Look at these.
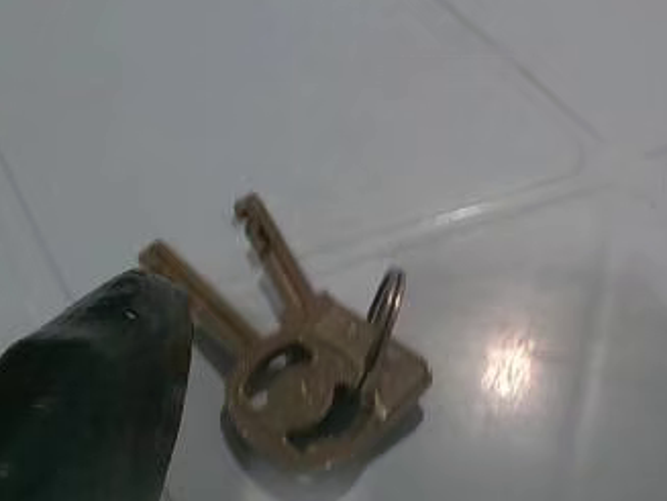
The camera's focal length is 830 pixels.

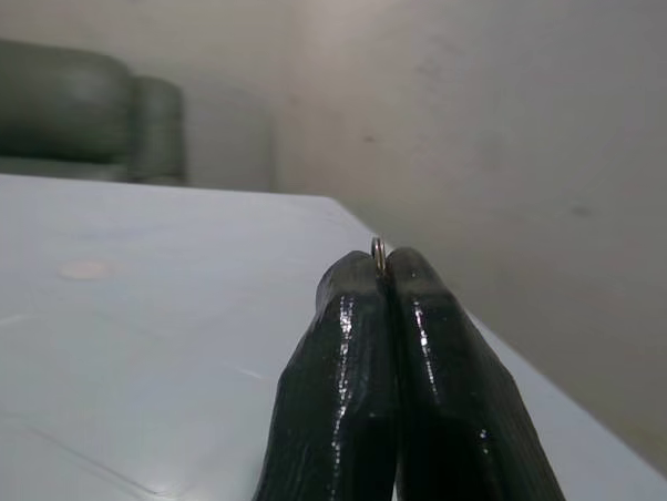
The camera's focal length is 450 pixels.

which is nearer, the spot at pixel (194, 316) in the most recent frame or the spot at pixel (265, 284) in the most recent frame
spot at pixel (194, 316) in the most recent frame
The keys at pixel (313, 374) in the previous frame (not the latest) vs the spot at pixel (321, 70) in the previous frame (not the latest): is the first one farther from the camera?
no
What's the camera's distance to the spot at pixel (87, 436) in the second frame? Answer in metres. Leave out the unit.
0.262
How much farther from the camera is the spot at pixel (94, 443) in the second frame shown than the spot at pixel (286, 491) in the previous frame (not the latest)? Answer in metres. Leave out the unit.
0.139
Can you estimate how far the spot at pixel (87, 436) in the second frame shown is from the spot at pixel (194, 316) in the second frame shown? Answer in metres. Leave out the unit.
0.156
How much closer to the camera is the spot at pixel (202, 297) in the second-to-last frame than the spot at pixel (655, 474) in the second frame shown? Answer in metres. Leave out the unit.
0.149
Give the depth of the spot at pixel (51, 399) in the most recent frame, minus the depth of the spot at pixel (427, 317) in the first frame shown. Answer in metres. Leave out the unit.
0.151
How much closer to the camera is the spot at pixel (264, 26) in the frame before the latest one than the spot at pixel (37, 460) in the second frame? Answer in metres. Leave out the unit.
0.044
